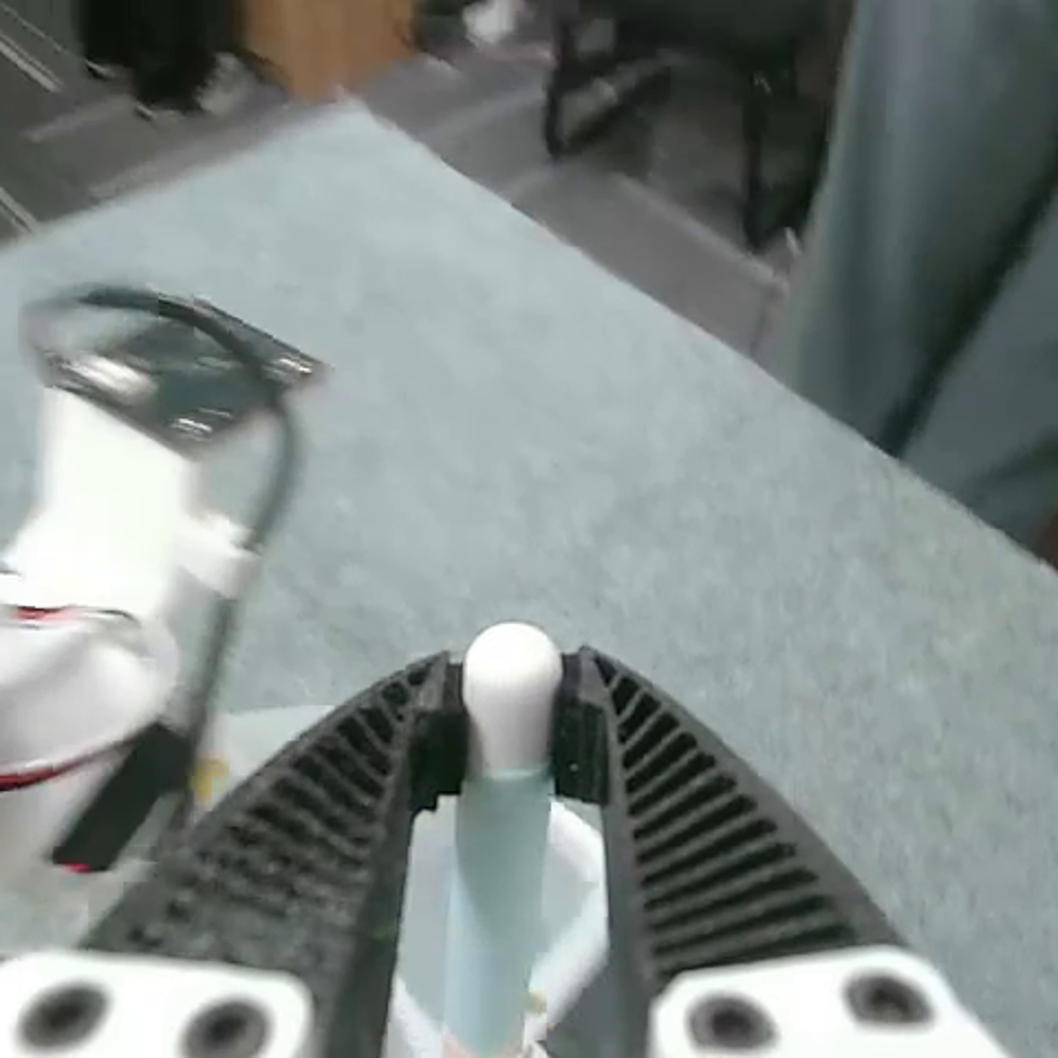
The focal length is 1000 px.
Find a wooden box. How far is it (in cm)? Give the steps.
Position in the image: (329, 36)
Edge pixels: (254, 50), (408, 50)
Size in the image = 408 - 254 = 154 px
Physical size ≈ 30.0 cm
Depth = focal length · physical size / size in the image = 1000 · 30.0 / 154 = 194.8 cm
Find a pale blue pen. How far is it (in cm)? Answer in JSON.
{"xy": [494, 860], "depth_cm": 13.5}
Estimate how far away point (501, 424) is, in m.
0.53
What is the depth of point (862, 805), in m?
0.42
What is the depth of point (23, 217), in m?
1.70
